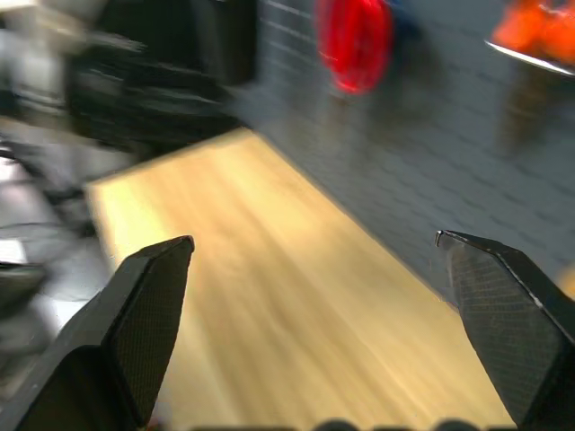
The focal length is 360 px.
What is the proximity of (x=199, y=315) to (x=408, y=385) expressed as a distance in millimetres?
208

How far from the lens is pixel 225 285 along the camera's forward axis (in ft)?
1.276

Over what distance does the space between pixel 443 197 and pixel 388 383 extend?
0.171 m

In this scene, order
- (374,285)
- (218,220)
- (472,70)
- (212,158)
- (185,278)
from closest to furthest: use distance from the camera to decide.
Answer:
(185,278)
(472,70)
(374,285)
(218,220)
(212,158)

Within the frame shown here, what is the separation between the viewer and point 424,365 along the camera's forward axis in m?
0.319

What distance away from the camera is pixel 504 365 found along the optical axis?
0.075 m

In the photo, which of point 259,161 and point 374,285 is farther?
point 259,161

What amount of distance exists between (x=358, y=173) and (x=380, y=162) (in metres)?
0.041

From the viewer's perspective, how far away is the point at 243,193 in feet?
1.639

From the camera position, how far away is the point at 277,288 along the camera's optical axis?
0.382 metres

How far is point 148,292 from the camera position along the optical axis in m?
0.074

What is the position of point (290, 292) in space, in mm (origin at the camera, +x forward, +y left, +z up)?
(379, -8, -82)

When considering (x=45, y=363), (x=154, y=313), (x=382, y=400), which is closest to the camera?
(x=45, y=363)

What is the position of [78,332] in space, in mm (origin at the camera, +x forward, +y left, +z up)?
(61, 35, -20)

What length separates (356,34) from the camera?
0.275 m

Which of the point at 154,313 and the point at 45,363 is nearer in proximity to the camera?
the point at 45,363

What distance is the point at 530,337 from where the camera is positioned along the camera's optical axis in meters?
0.067

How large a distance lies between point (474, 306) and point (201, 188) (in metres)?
0.461

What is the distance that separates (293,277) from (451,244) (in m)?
0.301

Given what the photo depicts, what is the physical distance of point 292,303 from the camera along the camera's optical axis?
369mm

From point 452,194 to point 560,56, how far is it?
0.421 ft

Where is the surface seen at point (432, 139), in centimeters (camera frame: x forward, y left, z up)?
(29.5, -12.4, 6.3)

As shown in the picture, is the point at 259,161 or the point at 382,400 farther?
the point at 259,161
